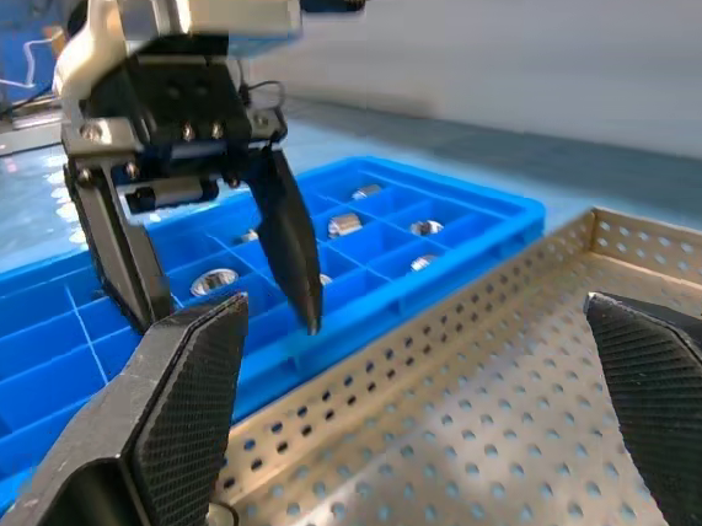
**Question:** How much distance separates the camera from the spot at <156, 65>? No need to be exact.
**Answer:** 15 cm

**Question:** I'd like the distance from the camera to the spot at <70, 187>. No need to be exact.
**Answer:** 16 cm

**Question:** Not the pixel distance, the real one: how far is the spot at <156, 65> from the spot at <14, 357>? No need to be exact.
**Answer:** 24 cm

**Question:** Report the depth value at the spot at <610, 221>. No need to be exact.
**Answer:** 37 cm

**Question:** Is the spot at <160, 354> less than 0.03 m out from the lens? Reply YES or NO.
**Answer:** NO

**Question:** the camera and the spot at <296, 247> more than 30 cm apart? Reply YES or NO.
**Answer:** NO

